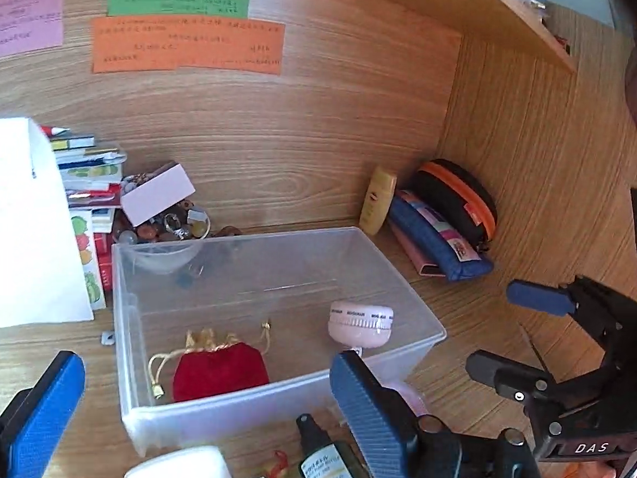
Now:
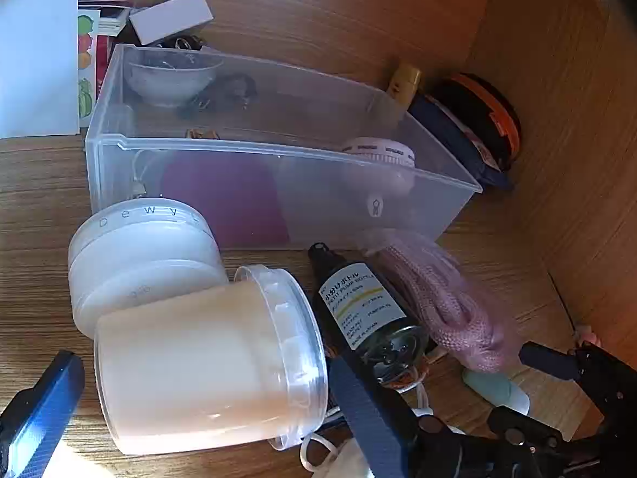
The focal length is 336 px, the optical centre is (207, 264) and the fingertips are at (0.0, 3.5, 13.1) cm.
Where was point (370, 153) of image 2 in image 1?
[354, 319]
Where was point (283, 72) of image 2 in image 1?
[266, 241]
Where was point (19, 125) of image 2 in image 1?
[38, 314]
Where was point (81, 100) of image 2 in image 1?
[89, 289]
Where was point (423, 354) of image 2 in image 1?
out of view
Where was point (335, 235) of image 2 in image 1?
[317, 405]
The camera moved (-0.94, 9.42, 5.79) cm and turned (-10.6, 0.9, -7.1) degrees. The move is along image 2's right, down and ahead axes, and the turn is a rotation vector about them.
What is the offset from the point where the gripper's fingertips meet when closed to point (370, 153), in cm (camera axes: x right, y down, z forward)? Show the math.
In image 1: (354, 319)
Lens distortion: too large to triangulate
Depth ≈ 21.3 cm
Right of the camera ≈ 11.8 cm
Down from the camera ≈ -8.0 cm
Offset = (right, down, depth) - fingertips = (11.8, -8.0, 21.3) - (0.0, 3.5, 13.1) = (11.8, -11.5, 8.2) cm
Between the fingers? no
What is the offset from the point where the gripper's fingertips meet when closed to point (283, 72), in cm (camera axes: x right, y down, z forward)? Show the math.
In image 1: (266, 241)
Lens distortion: too large to triangulate
Depth ≈ 25.4 cm
Right of the camera ≈ 6.7 cm
Down from the camera ≈ -16.7 cm
Offset = (right, down, depth) - fingertips = (6.7, -16.7, 25.4) - (0.0, 3.5, 13.1) = (6.7, -20.2, 12.3) cm
Between the fingers? no
